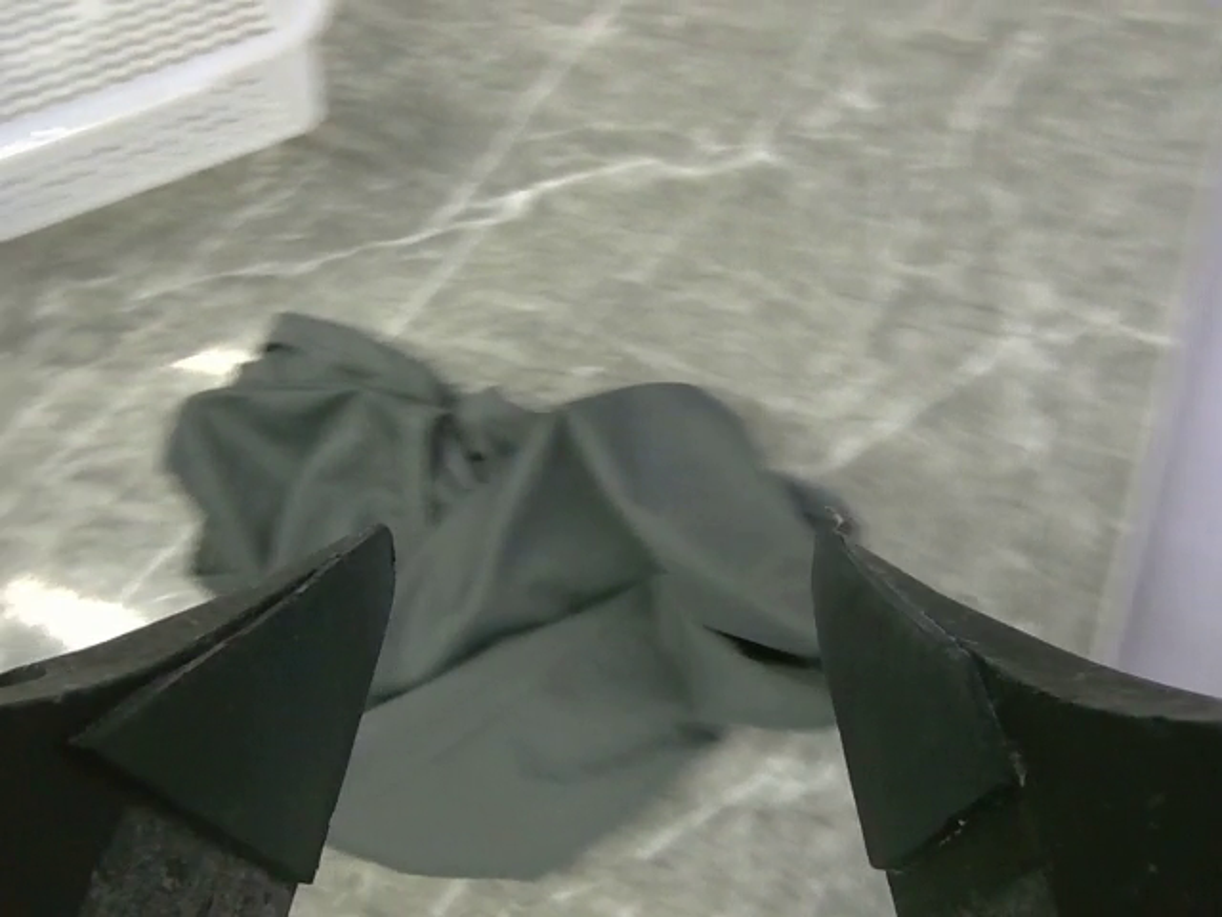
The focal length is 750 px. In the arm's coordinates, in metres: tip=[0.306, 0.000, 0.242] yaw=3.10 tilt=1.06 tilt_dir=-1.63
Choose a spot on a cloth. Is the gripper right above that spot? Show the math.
Cloth: pixel (604, 610)
Spot straight below the gripper: (602, 576)
Gap right in the picture ≈ 0.001 m
Gap up in the picture ≈ -0.015 m
Picture right, in the arm's axes = (cos(yaw), sin(yaw)) = (cos(3.10), sin(3.10)) = (-0.999, 0.042)
Picture up, in the arm's axes = (-sin(yaw), cos(yaw)) = (-0.042, -0.999)
Move = gap right * picture right + gap up * picture up = 0.001 * (-0.999, 0.042) + (-0.015) * (-0.042, -0.999) = (0.000, 0.015) m
Goal = tip + move = (0.306, 0.000) + (0.000, 0.015) = (0.306, 0.015) m
Distance to move = sqrt(0.000^2 + 0.015^2) = 0.015 m
Lined up (within 0.02 m)? 0.015 < 0.02, so yes
